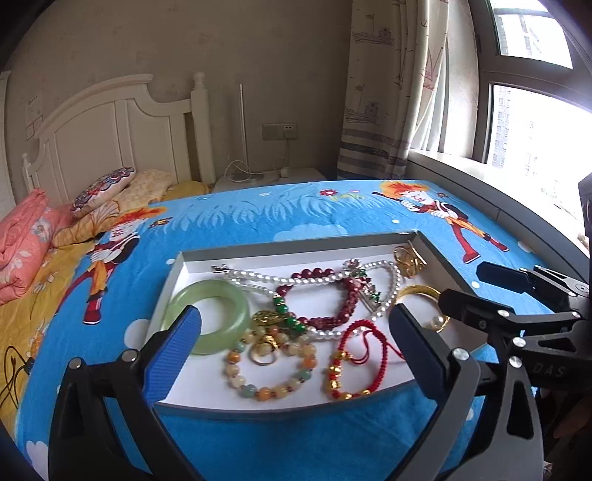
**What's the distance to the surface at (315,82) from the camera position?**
93.6 cm

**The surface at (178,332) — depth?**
8.3 cm

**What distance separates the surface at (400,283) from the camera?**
22.9 cm

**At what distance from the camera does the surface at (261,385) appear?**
14.2 cm

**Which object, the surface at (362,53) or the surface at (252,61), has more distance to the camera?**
the surface at (252,61)

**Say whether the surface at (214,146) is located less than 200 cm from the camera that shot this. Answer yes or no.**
yes

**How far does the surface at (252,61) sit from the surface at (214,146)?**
47.8 cm

